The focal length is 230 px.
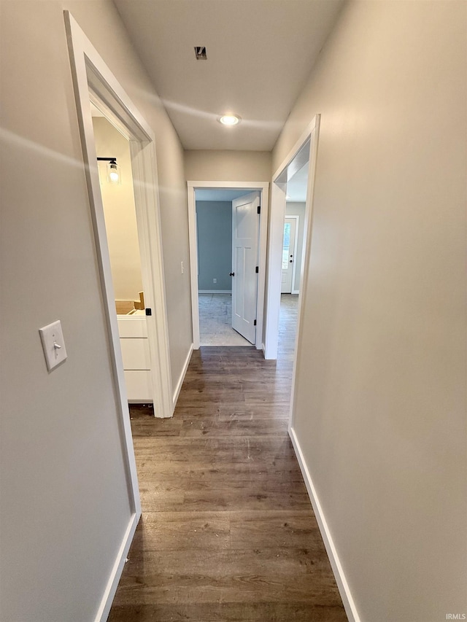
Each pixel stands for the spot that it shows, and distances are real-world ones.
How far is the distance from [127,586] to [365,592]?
97 centimetres

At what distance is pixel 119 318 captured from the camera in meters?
1.81

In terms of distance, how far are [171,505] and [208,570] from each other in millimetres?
362

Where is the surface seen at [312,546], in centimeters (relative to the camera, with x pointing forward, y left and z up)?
(115, -39, -116)

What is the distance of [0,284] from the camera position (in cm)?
50

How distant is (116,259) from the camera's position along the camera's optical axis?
7.48 feet

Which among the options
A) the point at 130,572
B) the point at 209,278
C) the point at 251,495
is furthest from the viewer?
the point at 209,278

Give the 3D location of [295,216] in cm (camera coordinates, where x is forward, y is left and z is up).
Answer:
(598, -159, 240)

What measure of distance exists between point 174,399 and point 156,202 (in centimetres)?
160

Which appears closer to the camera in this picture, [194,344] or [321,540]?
[321,540]

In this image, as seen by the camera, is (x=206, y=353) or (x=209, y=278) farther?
(x=209, y=278)

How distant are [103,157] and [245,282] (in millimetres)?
2093

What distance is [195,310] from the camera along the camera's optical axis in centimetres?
312

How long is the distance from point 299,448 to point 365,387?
3.34ft

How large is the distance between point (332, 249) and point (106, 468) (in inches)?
53.6

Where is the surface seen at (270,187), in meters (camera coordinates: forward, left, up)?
(2.65, -0.42, 1.40)

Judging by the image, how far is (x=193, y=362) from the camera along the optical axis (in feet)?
9.59

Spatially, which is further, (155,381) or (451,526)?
(155,381)

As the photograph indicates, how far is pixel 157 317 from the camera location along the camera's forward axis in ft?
5.73

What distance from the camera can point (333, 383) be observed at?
1.10 meters

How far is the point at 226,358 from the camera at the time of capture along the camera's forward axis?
303cm

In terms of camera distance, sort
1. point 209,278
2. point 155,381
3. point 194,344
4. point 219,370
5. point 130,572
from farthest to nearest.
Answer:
1. point 209,278
2. point 194,344
3. point 219,370
4. point 155,381
5. point 130,572

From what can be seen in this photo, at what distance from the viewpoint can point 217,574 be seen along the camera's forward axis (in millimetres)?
1055
